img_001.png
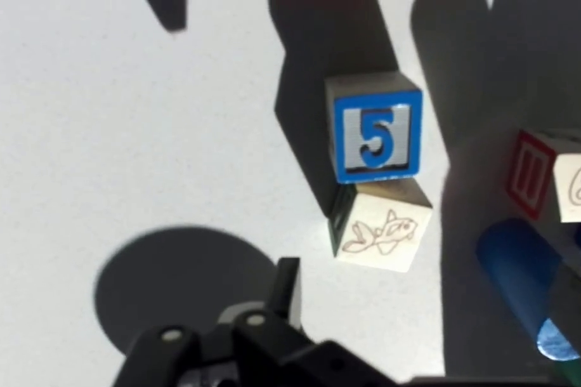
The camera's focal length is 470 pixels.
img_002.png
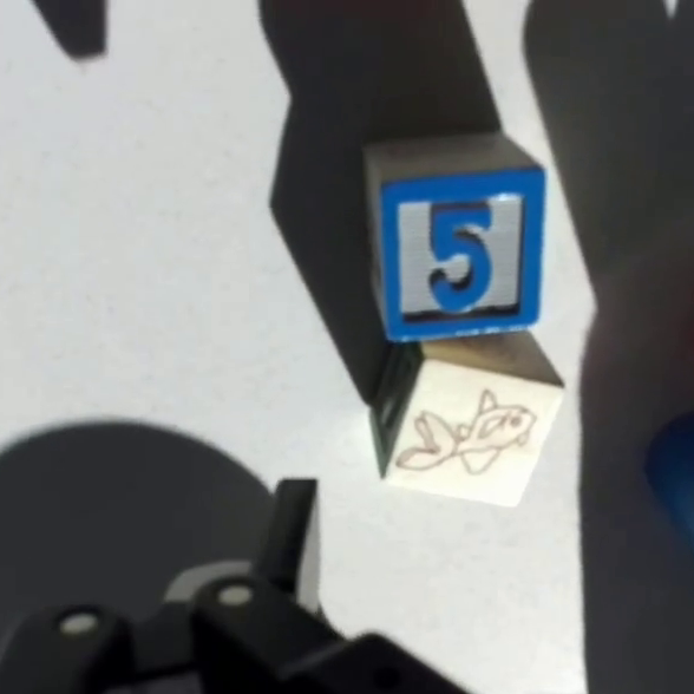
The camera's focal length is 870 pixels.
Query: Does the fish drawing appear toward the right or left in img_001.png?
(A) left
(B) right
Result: B
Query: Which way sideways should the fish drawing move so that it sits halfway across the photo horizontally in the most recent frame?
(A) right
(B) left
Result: B
